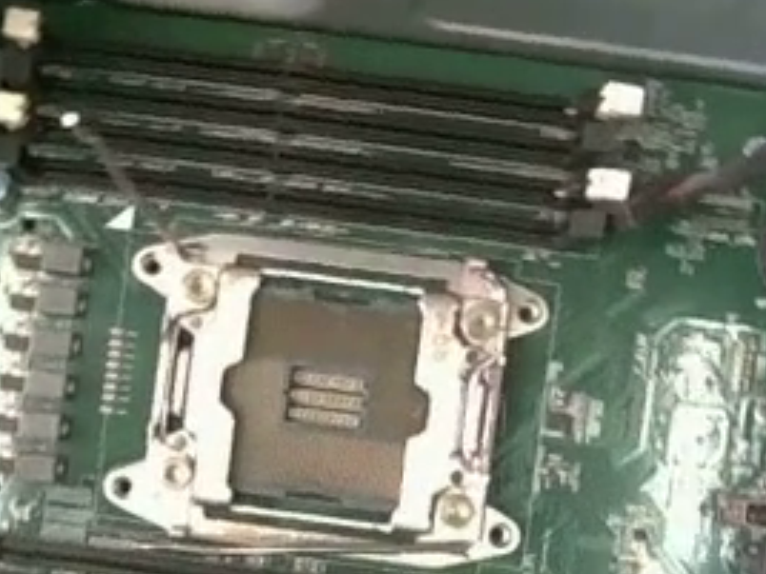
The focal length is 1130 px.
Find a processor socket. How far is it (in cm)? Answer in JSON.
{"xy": [327, 392], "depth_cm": 27.9}
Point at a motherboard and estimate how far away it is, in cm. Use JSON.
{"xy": [261, 421], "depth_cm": 27.8}
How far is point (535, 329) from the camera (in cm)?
28.0
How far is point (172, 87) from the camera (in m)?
0.280
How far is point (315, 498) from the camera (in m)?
0.279
